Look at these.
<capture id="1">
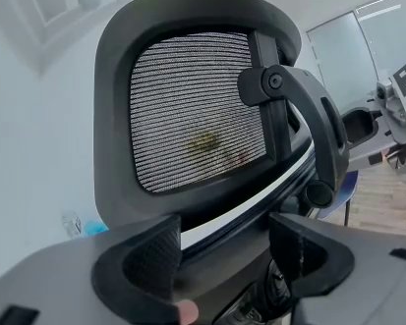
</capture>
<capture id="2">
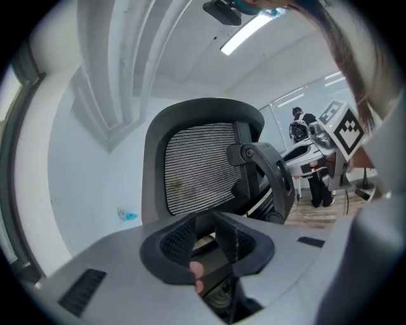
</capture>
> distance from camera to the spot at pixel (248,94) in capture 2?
About 70.0 inches.
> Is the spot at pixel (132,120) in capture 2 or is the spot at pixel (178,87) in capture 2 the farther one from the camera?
The spot at pixel (178,87) in capture 2.
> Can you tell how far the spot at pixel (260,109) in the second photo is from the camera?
Close to 81.9 inches.
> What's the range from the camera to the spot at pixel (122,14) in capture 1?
2.4 inches from the camera.
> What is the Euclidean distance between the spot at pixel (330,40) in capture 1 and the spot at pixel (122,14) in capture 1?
It comes to 109.2 inches.
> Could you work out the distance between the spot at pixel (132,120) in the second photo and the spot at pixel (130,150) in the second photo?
Close to 14.9 inches.
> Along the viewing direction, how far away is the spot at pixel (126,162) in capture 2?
Around 37.8 inches.
